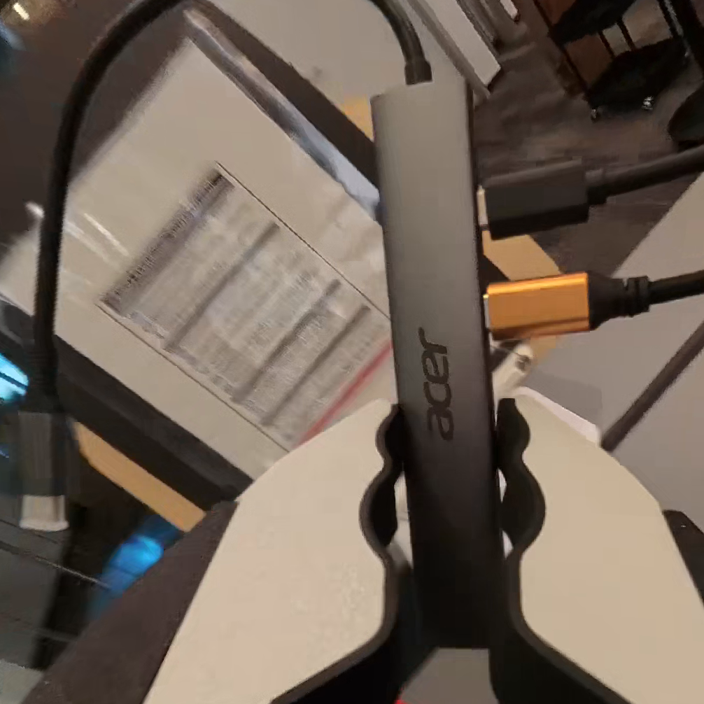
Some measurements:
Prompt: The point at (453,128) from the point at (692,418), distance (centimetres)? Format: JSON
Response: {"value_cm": 41.2}

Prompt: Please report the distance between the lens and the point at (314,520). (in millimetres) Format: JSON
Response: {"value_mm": 90}

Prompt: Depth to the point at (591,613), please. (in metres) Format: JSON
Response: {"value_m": 0.066}

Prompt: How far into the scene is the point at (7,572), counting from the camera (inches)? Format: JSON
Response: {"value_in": 165.3}

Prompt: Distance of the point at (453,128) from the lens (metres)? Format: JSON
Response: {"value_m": 0.123}

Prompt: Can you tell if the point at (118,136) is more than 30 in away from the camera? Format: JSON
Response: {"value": false}

